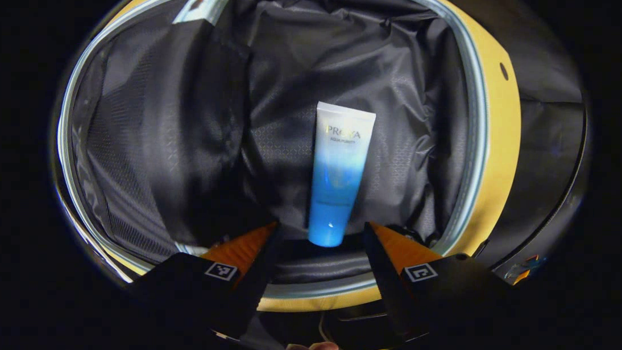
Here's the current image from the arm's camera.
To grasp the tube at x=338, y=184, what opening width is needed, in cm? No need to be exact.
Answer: 4
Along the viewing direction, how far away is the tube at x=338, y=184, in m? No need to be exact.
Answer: 0.14
